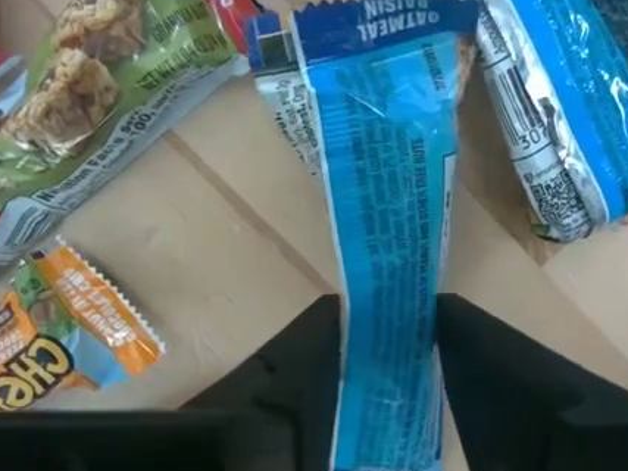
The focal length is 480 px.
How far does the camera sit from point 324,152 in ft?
0.29

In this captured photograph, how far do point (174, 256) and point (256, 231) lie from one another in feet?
0.08

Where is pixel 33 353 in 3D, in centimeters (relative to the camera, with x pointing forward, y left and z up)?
(12.2, 6.9, -2.9)

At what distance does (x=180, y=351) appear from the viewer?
144 millimetres

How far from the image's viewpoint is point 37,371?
0.401ft

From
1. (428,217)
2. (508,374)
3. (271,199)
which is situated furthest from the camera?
(271,199)

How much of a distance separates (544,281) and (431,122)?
0.06 meters

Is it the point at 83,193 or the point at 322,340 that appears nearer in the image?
the point at 322,340

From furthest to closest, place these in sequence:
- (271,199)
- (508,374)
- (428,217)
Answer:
(271,199), (428,217), (508,374)

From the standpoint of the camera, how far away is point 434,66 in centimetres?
8.4

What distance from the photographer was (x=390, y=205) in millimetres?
91

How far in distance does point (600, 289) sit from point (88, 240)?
0.465 feet

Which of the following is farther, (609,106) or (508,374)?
(609,106)

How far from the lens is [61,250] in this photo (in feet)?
0.43

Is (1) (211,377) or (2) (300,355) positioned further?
(1) (211,377)

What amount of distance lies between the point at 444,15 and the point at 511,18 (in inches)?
0.63

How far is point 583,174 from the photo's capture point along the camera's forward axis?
0.315 feet

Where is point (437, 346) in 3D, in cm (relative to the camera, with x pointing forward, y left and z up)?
(10.0, -2.6, -2.4)

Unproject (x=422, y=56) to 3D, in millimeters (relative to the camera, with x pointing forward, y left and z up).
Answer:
(84, -20, 32)

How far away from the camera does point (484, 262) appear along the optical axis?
0.411 feet

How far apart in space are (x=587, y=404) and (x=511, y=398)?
0.47 inches

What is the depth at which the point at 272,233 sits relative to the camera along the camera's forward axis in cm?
13.2

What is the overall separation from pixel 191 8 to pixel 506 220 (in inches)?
3.58
